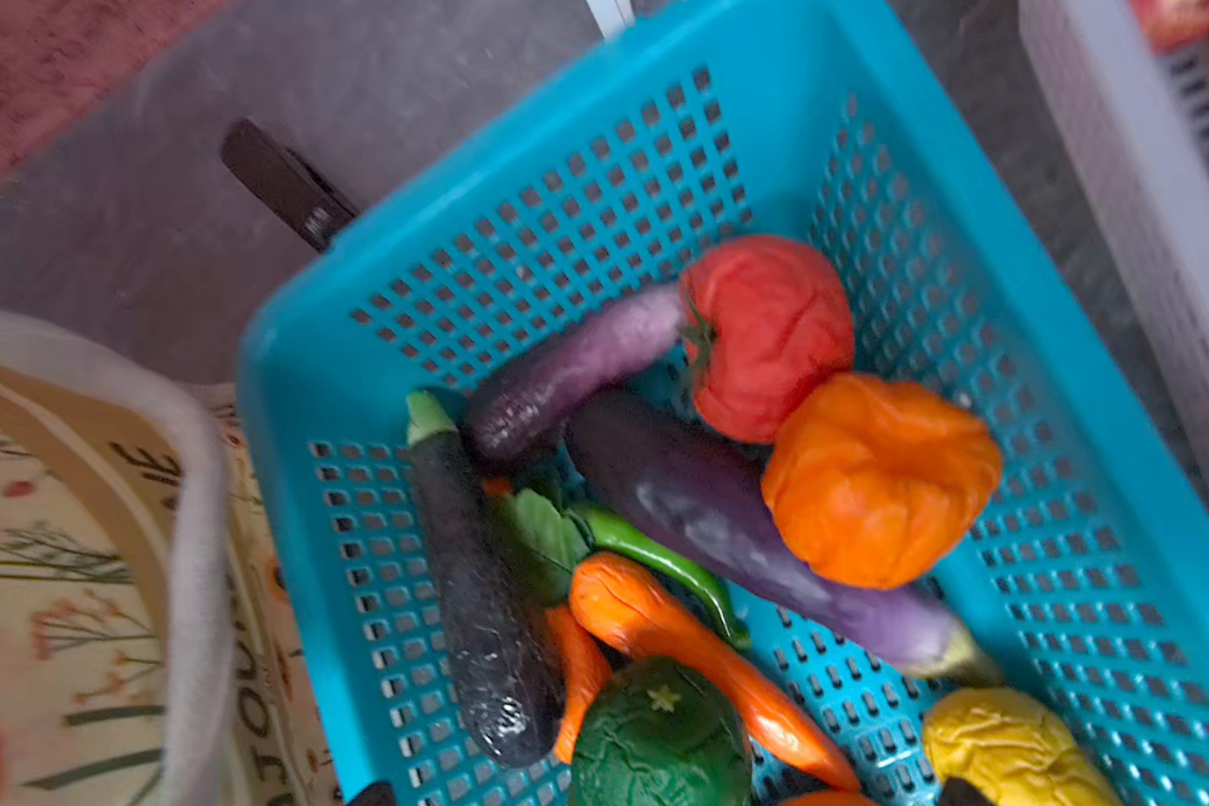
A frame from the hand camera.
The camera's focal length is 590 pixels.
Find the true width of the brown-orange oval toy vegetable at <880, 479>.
0.06 m

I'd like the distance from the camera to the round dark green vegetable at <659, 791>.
0.19 m

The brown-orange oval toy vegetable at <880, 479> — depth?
0.18 m

